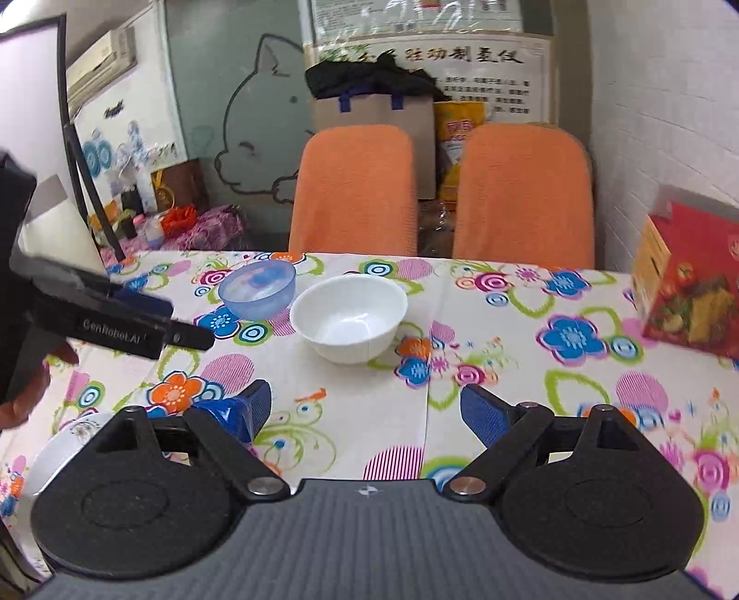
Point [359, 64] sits 97.2 cm from the camera.
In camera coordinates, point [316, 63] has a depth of 109.2 cm.
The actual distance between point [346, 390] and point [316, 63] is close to 129.0 cm.
